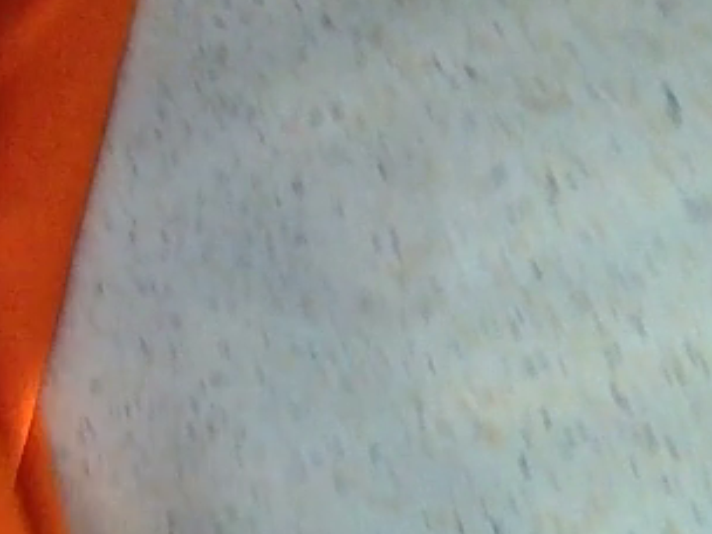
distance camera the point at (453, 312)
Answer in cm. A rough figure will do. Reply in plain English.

It's roughly 23 centimetres from the lens.

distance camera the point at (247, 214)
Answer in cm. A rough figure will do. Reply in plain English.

It's roughly 25 centimetres from the lens.

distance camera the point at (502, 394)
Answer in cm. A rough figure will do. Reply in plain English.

It's roughly 23 centimetres from the lens.

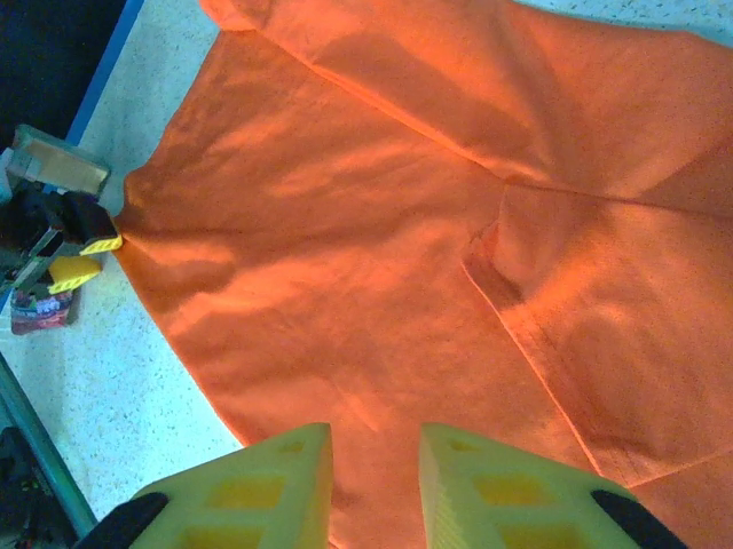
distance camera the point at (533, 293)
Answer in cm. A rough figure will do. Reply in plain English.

It's roughly 24 centimetres from the lens.

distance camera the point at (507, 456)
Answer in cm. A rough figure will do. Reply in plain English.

It's roughly 7 centimetres from the lens.

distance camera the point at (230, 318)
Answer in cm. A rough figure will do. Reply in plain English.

It's roughly 35 centimetres from the lens.

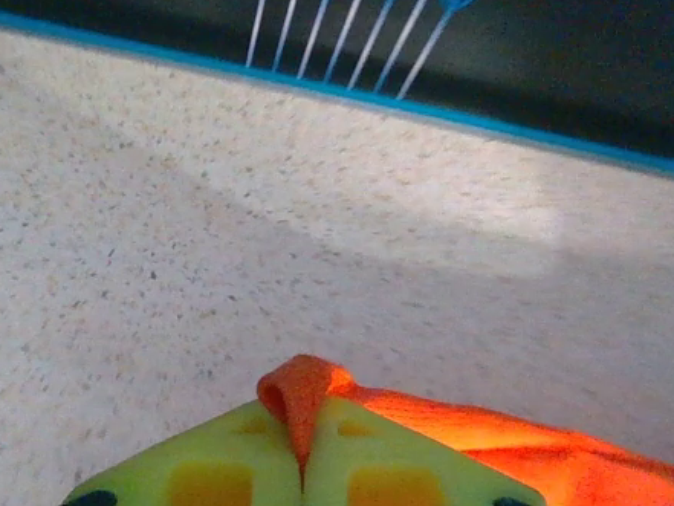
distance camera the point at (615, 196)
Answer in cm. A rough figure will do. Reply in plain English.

It's roughly 43 centimetres from the lens.

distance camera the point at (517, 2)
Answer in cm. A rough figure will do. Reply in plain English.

It's roughly 34 centimetres from the lens.

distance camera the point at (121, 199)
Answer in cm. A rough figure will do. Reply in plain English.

It's roughly 33 centimetres from the lens.

